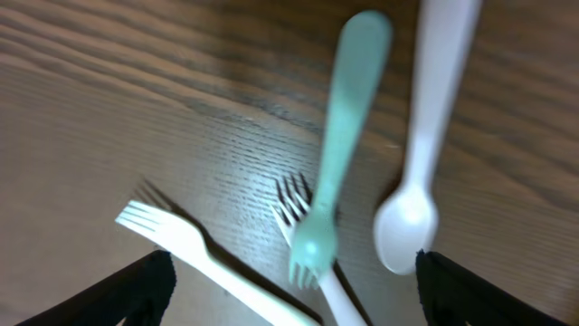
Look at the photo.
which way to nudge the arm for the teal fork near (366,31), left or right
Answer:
Hmm, right.
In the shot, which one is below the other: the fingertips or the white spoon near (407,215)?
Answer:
The fingertips appear below the white spoon near (407,215) in the shot.
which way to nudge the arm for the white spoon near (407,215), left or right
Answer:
Hmm, right.
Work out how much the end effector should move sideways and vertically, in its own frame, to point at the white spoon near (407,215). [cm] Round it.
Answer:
It's 7 cm right and 3 cm down in the gripper's frame.
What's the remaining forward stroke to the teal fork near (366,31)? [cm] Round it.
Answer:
8 cm in the pointing direction.
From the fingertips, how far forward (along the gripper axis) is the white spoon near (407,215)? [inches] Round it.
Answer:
Something like 3 in.
